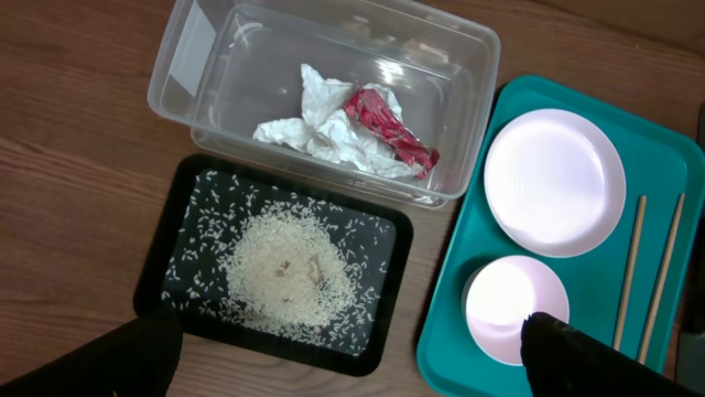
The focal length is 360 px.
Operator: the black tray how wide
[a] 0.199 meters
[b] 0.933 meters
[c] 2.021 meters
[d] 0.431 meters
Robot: a
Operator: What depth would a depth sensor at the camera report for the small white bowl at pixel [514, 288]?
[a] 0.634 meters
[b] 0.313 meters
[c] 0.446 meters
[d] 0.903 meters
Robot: c
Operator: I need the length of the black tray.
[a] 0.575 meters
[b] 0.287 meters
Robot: b
